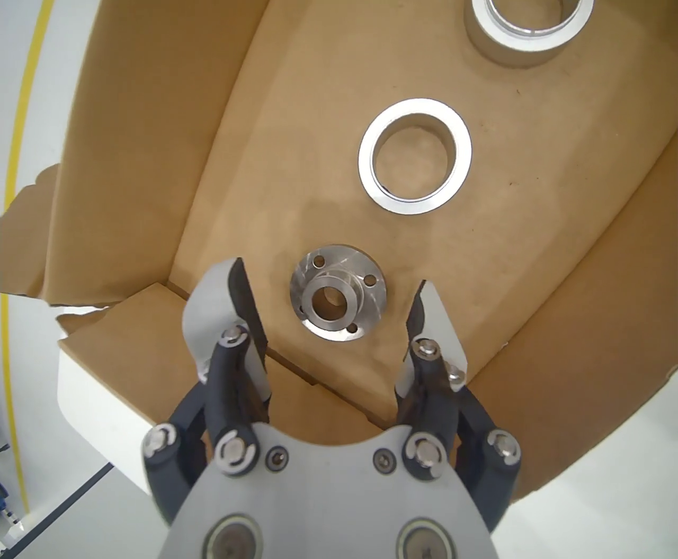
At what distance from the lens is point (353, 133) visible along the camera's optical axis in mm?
125

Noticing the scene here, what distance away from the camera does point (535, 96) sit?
10.2 cm

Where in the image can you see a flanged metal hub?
(338, 300)

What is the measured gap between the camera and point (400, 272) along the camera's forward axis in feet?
0.442

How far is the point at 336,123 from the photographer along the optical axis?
12.6cm

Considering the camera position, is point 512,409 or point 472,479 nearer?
point 472,479

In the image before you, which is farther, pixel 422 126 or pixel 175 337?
pixel 175 337

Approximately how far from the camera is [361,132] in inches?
4.88

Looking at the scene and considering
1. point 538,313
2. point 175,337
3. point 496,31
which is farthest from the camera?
point 175,337

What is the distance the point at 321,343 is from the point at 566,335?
120 mm

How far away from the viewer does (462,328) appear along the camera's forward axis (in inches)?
5.26

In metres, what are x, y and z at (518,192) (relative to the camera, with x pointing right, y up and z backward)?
(0.087, 0.042, -0.113)

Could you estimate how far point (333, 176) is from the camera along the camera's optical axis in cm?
13.2

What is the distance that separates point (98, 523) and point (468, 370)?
2.201 ft

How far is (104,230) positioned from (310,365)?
5.56 inches

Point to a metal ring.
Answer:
(416, 154)

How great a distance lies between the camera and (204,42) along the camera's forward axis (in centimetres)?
11.3

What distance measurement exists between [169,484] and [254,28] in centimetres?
19.3

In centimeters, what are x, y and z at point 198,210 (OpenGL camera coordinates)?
(-8.3, 4.6, -15.8)
